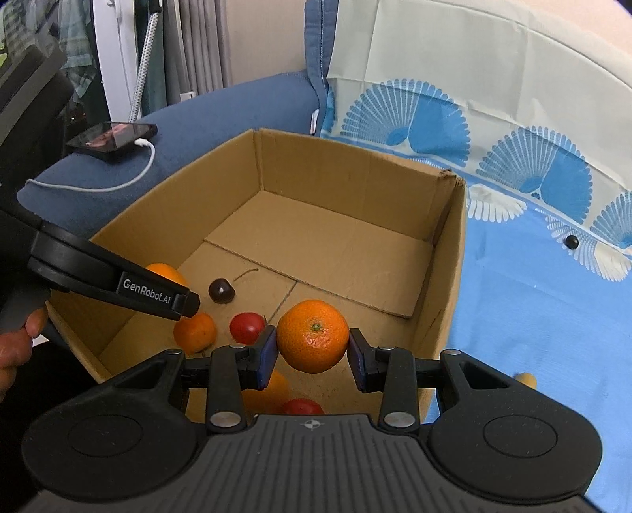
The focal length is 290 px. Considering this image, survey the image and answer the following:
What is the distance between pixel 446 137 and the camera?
503mm

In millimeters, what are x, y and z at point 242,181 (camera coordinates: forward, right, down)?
(388, -98, -115)

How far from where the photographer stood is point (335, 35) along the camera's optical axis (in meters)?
0.499

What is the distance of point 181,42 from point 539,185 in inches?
35.92

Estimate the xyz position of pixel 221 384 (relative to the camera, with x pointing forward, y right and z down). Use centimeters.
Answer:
(7.2, -2.5, 3.2)

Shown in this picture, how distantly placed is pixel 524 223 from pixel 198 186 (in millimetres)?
523

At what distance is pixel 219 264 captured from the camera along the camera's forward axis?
0.332 metres

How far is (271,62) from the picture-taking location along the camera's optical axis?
787 mm

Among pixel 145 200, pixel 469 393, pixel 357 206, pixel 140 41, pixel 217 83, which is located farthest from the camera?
pixel 217 83

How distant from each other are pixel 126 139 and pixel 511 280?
0.524 m

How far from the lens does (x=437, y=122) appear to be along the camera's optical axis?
1.634 ft

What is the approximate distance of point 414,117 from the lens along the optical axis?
0.515 metres

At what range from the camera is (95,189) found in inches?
9.53

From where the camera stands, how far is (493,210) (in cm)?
44.9

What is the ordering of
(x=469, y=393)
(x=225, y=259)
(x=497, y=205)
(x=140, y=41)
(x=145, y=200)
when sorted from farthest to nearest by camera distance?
(x=140, y=41) > (x=497, y=205) > (x=225, y=259) > (x=145, y=200) > (x=469, y=393)

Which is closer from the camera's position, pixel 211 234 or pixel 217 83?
pixel 211 234

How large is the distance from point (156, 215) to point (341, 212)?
23.7cm

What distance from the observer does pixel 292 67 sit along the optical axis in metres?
0.769

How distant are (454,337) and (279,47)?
3.009 ft

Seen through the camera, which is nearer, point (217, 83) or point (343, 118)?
point (343, 118)

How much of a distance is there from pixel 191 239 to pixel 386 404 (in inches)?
12.64

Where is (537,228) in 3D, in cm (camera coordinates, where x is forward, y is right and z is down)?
(42.1, 40.5, -6.6)

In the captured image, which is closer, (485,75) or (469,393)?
(469,393)
